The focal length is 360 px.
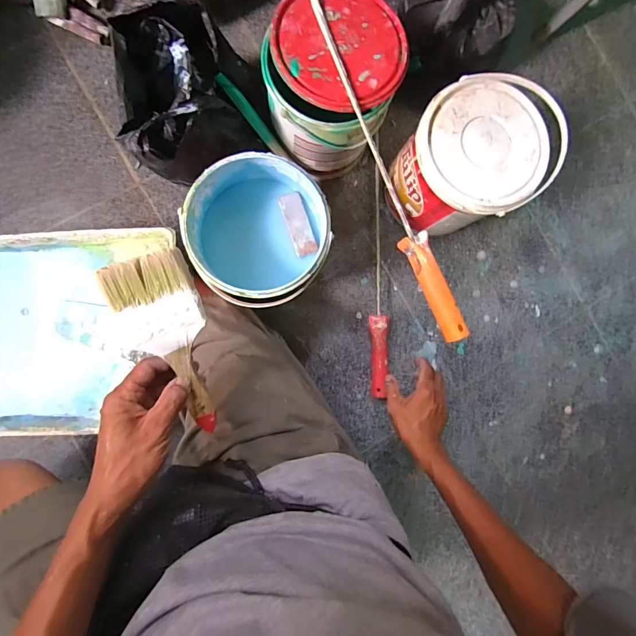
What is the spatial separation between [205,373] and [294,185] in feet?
0.982

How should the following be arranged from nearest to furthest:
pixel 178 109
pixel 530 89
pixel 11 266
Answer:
pixel 178 109
pixel 530 89
pixel 11 266

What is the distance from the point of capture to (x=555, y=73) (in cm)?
69.1

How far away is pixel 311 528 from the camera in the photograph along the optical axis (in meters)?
0.345

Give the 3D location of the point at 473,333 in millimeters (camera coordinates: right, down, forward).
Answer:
(294, 26, 680)

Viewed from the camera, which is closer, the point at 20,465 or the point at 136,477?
the point at 136,477

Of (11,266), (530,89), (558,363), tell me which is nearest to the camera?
(530,89)

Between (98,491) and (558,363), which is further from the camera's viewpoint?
(558,363)

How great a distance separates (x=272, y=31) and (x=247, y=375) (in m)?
0.442

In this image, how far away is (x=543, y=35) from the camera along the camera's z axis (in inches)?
26.64

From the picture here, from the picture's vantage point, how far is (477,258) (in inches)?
26.57

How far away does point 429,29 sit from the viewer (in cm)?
57.1

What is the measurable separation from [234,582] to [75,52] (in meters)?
0.831

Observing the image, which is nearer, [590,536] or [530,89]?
[530,89]

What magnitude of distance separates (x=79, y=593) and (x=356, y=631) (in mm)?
205

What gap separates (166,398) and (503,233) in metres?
0.654

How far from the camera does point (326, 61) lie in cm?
44.7

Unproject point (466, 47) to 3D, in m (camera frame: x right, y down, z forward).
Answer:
(0.249, -0.455, 0.574)

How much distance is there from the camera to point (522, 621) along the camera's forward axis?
1.170 feet

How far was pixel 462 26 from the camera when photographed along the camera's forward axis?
0.555m

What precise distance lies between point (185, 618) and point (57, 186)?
2.145 feet

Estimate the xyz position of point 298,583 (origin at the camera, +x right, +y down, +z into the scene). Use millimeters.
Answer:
(-15, 202, 288)

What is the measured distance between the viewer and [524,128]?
484mm
